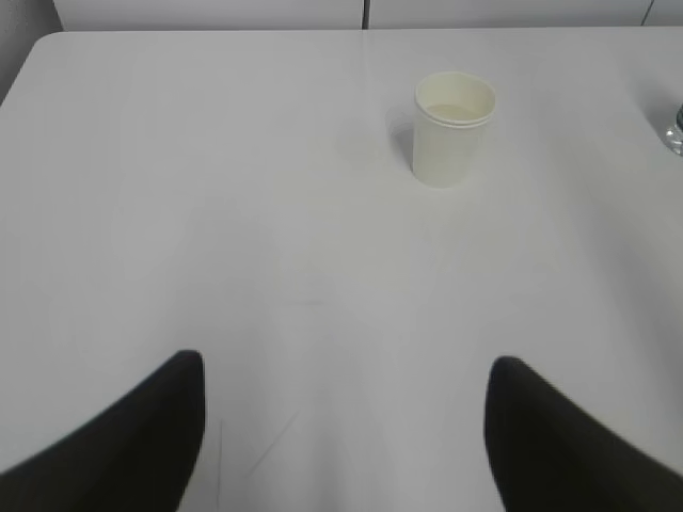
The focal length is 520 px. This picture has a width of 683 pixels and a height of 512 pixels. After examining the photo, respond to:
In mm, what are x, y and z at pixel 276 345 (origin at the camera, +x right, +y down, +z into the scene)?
(-46, 76, 375)

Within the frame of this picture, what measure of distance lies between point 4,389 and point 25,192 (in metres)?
0.190

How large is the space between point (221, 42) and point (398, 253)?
0.375 m

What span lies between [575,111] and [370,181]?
25.6 centimetres

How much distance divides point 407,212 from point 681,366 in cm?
23.4

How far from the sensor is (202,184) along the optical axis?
479 mm

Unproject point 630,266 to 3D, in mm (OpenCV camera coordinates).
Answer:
(237, 23, 436)

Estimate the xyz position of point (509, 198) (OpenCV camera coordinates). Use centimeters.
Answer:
(15.4, -3.6, 48.2)

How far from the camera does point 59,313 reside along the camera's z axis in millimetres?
386

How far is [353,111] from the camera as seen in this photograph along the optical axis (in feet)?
1.841

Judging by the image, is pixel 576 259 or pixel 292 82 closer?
pixel 576 259

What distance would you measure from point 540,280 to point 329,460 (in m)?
0.219

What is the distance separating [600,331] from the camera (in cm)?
39.4

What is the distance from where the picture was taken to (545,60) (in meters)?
0.639

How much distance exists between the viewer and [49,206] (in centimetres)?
45.4

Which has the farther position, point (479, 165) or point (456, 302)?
point (479, 165)

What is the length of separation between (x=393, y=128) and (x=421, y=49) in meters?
0.162

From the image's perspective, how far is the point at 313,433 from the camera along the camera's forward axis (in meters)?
0.336

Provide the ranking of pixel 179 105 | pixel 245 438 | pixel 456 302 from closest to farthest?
pixel 245 438 < pixel 456 302 < pixel 179 105

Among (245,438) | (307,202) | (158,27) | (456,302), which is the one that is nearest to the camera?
(245,438)

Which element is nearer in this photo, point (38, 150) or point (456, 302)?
point (456, 302)

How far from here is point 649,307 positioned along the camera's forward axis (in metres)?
0.410

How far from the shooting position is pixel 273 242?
437 mm
